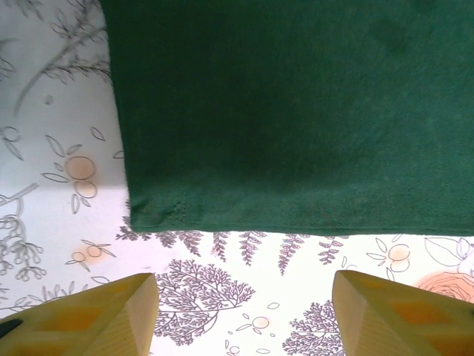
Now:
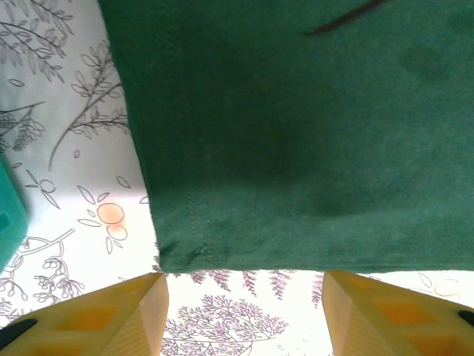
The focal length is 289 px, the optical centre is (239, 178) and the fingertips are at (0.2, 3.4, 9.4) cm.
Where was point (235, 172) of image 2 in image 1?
[214, 127]
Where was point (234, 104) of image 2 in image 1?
[219, 57]
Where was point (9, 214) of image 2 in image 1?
out of view
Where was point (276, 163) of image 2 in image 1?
[255, 120]
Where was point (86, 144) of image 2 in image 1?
[60, 90]
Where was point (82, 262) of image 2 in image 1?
[43, 222]
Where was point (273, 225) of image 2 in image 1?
[247, 185]
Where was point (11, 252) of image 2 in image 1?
out of view
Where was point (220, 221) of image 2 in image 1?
[195, 179]
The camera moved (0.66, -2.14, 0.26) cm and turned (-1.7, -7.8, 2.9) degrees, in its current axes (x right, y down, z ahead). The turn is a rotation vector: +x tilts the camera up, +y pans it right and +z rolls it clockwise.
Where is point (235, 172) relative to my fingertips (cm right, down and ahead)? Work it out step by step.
Same point in image 1: (214, 127)
Lens distortion: small
With the camera's turn undone = (214, 127) rotated by (1.7, 7.8, -2.9) degrees = (251, 119)
Parallax in y = 119 - 172 = -53 px
Pixels from centre = 119 - 178 = -59 px
Depth = (focal length * move down - pixels from centre * move ahead) / parallax = (289 * (-2.14) - (-59) * 0.26) / (-53) = (-618.46 - (-15.34)) / (-53) = -603.12 / (-53) = 11.4 cm
Right of the camera = (x - centre x) * depth / focal length = (235 - 239) * 11.4 / 289 = -0.2 cm
Down from the camera = (y - centre y) * depth / focal length = (172 - 178) * 11.4 / 289 = -0.2 cm
Offset = (right, down, depth) - fingertips = (-0.2, -0.2, 11.4) - (0.2, 3.4, 9.4) = (-0.4, -3.6, 2.0) cm
Between the fingers? no
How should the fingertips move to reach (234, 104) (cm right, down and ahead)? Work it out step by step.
Same point in image 1: (219, 57)
Lens distortion: small
With the camera's turn undone = (219, 57) rotated by (1.7, 7.8, -2.9) degrees = (252, 47)
Parallax in y = 47 - 104 = -57 px
Pixels from centre = 47 - 178 = -131 px
Depth = (focal length * move down - pixels from centre * move ahead) / parallax = (289 * (-2.14) - (-131) * 0.26) / (-57) = (-618.46 - (-34.06)) / (-57) = -584.4 / (-57) = 10.3 cm
Right of the camera = (x - centre x) * depth / focal length = (234 - 239) * 10.3 / 289 = -0.2 cm
Down from the camera = (y - centre y) * depth / focal length = (104 - 178) * 10.3 / 289 = -2.6 cm
Offset = (right, down, depth) - fingertips = (-0.2, -2.6, 10.3) - (0.2, 3.4, 9.4) = (-0.4, -6.0, 0.9) cm
Between the fingers? no
